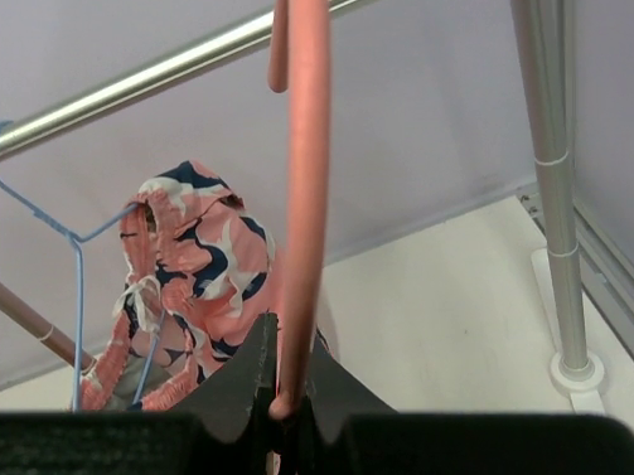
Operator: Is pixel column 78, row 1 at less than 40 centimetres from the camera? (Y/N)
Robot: N
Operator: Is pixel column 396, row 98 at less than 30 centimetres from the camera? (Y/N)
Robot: N
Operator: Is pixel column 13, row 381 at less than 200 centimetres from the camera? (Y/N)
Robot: Y
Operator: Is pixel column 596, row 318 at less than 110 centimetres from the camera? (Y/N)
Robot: Y
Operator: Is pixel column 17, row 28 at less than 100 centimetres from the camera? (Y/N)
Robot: Y
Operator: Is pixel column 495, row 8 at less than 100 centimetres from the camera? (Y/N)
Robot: Y
